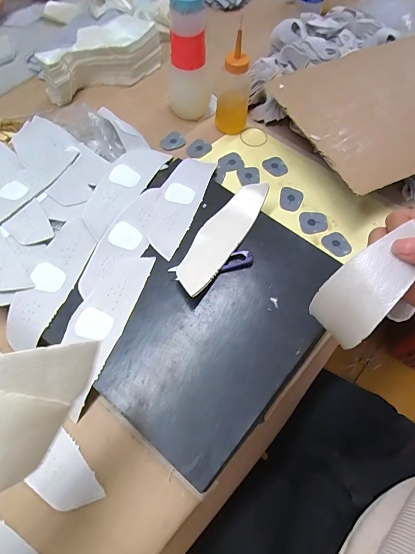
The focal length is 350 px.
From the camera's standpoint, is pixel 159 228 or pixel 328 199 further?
pixel 328 199

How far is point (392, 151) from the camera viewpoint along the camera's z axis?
1.536ft

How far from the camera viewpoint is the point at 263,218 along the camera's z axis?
0.471 meters

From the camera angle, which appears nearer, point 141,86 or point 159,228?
point 159,228

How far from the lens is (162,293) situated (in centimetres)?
41.6

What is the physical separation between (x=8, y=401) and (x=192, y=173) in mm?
385

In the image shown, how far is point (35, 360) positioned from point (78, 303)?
19.3 cm

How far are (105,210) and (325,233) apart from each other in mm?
296

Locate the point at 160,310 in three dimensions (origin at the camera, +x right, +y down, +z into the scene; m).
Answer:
(-0.054, 0.038, 0.406)

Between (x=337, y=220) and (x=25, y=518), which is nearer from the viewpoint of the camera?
(x=25, y=518)

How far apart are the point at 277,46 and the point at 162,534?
759 mm

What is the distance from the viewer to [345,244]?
1.565 feet

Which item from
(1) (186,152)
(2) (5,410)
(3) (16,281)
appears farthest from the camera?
(1) (186,152)

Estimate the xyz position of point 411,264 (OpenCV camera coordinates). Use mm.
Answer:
(155, -10, 266)

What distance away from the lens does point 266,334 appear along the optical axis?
0.395 m

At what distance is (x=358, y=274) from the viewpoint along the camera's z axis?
0.274 metres

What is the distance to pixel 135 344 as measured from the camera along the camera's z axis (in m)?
0.389

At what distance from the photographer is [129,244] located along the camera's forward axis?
1.448 feet

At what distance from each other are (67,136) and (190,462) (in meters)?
0.473

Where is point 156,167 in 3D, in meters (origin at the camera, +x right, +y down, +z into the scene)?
(-0.074, -0.158, 0.512)

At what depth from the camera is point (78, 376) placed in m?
0.256

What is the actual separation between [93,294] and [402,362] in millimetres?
1073

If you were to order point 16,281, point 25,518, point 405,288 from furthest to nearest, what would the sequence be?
point 16,281 > point 25,518 > point 405,288
